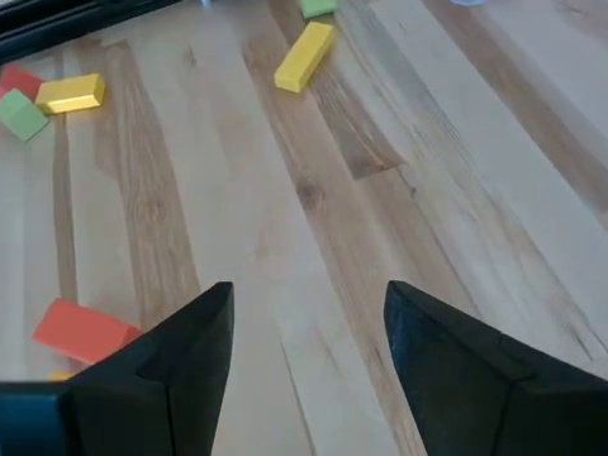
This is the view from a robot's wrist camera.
closest to lens, pixel (544, 165) or pixel (481, 307): pixel (481, 307)
camera depth of pixel (17, 362) (metres): 0.270
3D dist pixel (120, 133) to pixel (423, 114) (metres): 0.262
point-to-point distance pixel (17, 362)–pixel (544, 165) (metres): 0.397
distance from camera to pixel (100, 86) (metres): 0.378
more distant of pixel (120, 133) / pixel (595, 133): pixel (120, 133)
